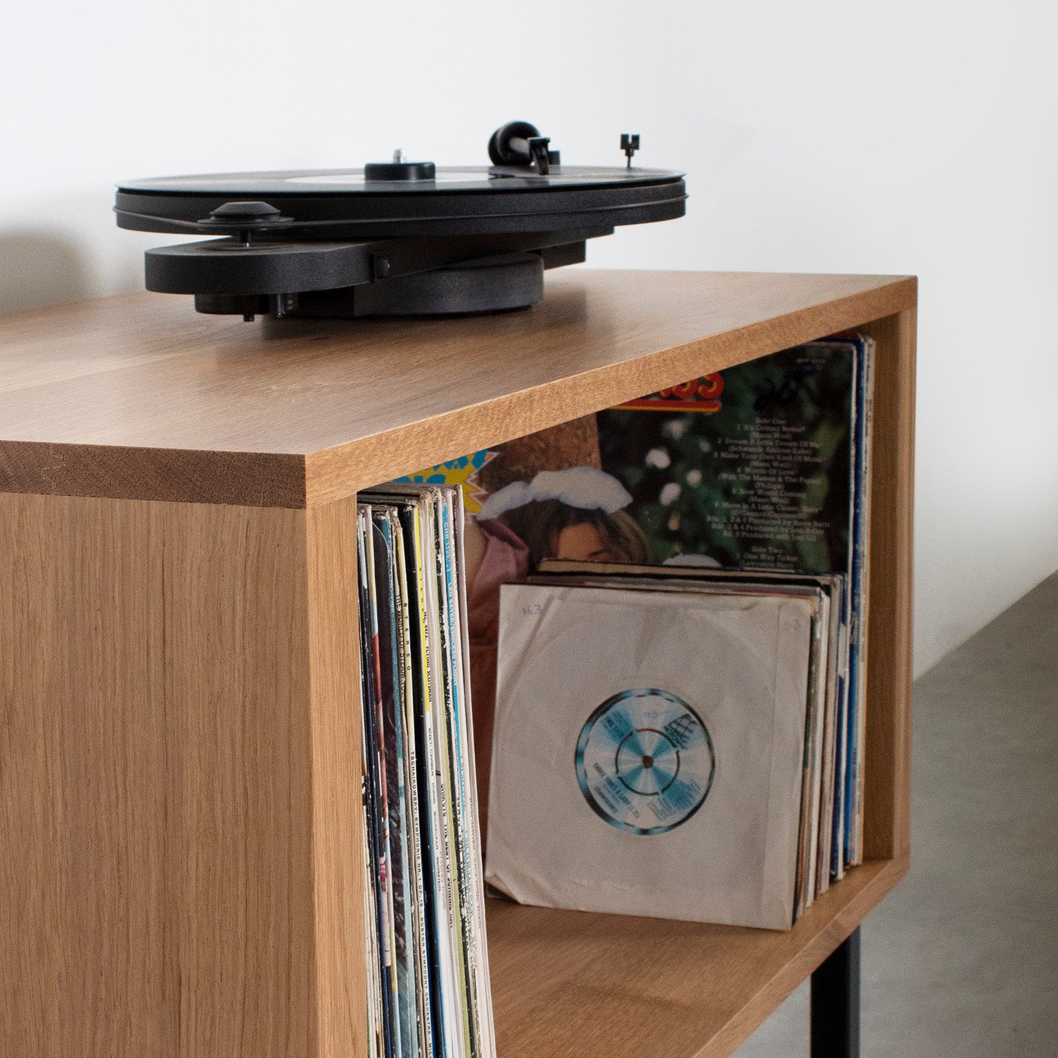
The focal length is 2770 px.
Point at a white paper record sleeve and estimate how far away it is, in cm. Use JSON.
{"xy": [650, 751], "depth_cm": 154.7}
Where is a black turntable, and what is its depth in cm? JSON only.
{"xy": [390, 232], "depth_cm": 130.6}
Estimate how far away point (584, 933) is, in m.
1.526
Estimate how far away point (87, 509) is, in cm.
102.8
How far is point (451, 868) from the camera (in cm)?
113.9
